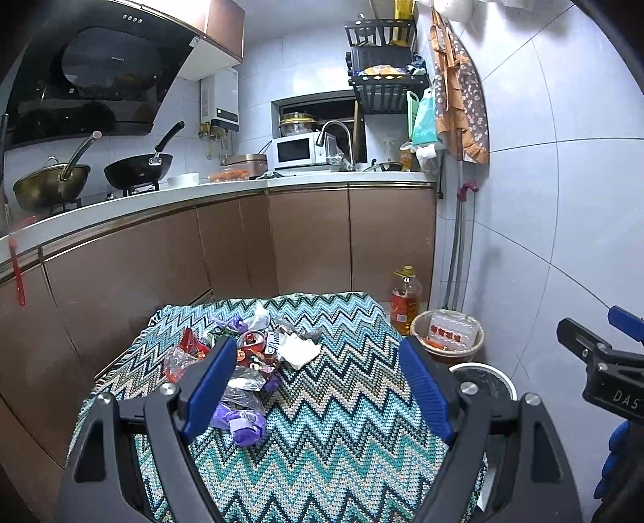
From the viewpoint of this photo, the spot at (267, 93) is 5 feet away.
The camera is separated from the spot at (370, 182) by 4 feet.
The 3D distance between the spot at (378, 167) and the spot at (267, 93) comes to 4 feet.
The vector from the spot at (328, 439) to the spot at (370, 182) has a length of 4 feet.
